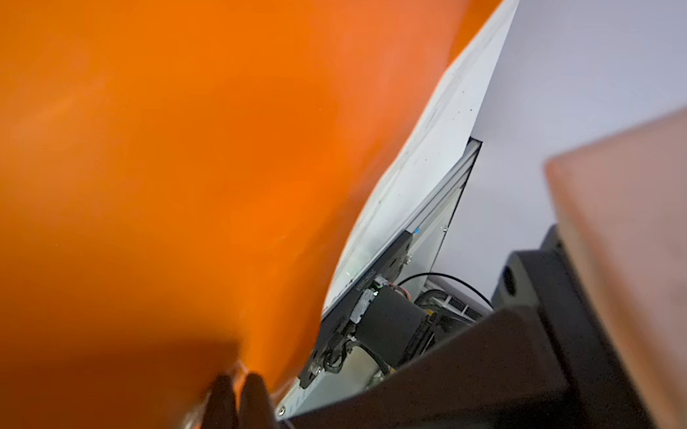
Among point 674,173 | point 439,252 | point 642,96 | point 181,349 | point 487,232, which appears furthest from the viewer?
point 439,252

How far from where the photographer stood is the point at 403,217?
1.695 ft

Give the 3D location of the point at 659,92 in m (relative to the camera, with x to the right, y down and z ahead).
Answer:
(0.325, -0.127, 0.549)

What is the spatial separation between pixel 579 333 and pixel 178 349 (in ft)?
0.301

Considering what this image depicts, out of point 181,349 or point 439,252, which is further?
point 439,252

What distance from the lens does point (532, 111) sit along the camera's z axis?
61.9 cm

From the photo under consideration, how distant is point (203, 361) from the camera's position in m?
0.088

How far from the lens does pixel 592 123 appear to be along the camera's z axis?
0.599 m

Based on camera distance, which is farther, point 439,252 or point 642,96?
point 439,252

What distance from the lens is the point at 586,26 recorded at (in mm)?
531

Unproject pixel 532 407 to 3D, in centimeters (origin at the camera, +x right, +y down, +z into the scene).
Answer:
(3.9, 3.9, 11.7)

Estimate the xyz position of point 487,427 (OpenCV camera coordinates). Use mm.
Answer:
(31, 45, 122)

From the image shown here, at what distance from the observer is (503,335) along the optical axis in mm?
123

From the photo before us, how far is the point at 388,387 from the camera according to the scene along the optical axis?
0.410 ft

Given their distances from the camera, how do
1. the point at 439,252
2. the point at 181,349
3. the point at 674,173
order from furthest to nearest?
the point at 439,252
the point at 181,349
the point at 674,173

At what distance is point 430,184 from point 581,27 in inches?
8.82

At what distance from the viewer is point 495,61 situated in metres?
0.541

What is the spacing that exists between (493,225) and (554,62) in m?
0.266

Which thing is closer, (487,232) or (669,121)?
(669,121)

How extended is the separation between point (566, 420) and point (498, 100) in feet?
1.852

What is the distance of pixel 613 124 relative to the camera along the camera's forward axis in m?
0.591

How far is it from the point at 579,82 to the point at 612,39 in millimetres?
55

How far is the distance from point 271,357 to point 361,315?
1.235 feet
